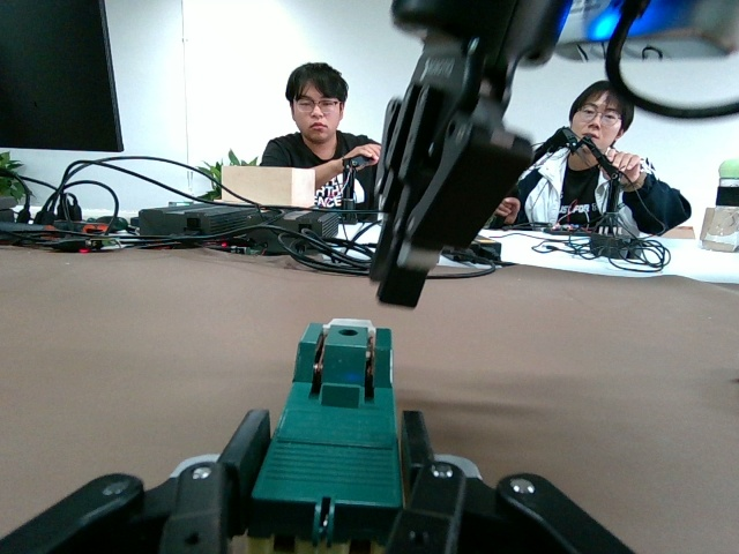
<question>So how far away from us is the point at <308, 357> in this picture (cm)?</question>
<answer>19 cm</answer>
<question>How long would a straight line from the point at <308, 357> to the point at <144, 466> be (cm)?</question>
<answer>8 cm</answer>
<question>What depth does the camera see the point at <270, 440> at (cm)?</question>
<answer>16 cm</answer>
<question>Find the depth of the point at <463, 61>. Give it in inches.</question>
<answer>7 in</answer>
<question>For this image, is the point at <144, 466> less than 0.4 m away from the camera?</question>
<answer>yes</answer>
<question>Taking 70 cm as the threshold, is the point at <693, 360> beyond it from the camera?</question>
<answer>no</answer>
